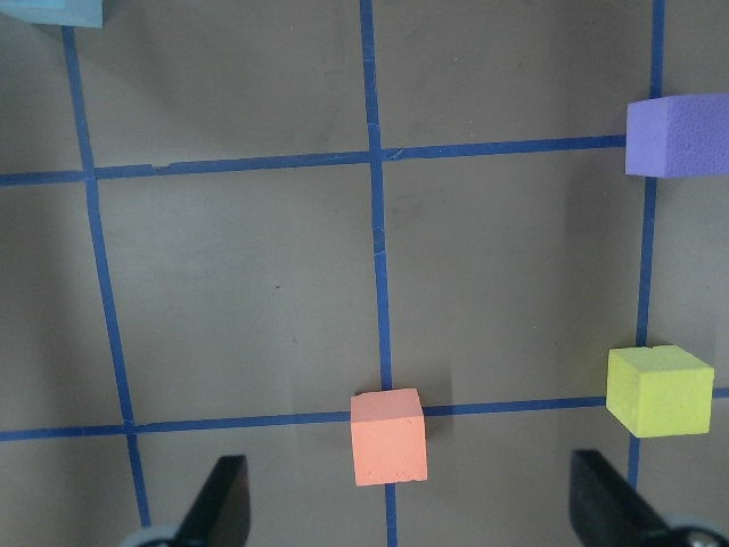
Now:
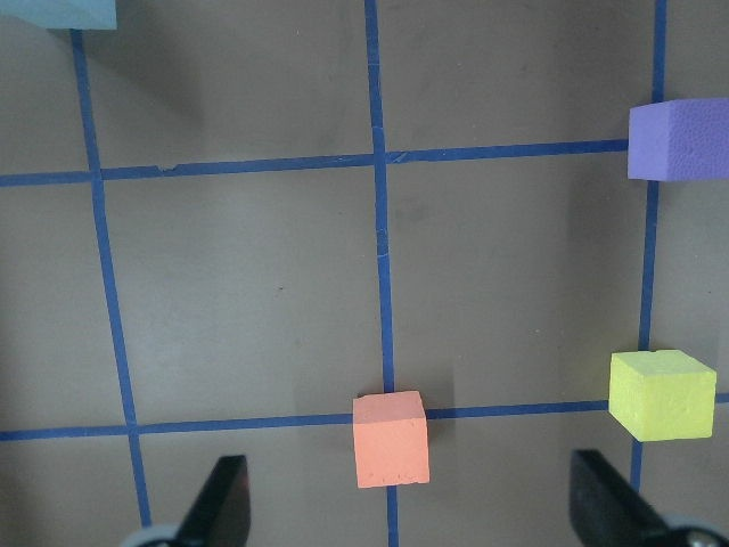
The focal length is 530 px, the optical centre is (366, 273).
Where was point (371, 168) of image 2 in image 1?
[367, 165]
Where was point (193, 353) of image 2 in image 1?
[189, 353]
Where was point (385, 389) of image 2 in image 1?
[383, 386]
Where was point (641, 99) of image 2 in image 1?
[639, 95]
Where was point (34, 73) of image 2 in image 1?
[25, 72]
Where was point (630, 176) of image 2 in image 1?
[628, 172]
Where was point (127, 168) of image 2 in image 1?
[120, 167]
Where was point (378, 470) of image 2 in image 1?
[376, 468]
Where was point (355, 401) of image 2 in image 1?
[353, 399]
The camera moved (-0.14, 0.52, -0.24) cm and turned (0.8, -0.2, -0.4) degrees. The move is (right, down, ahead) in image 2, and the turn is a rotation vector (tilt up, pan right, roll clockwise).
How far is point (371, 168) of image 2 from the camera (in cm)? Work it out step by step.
Same point in image 1: (367, 165)
Lens distortion: small
With the camera's turn undone = (367, 165) rotated by (-0.8, 0.2, 0.4) degrees = (370, 173)
Parallax in y = 173 − 168 = 5 px, too small to triangulate
Depth ≈ 44.9 cm
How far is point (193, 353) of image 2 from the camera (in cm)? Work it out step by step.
Same point in image 1: (189, 353)
Lens distortion: small
With the camera's turn undone = (189, 353) rotated by (-0.8, 0.2, 0.4) degrees = (190, 359)
Parallax in y = 359 − 353 = 6 px, too small to triangulate
Depth ≈ 48.1 cm
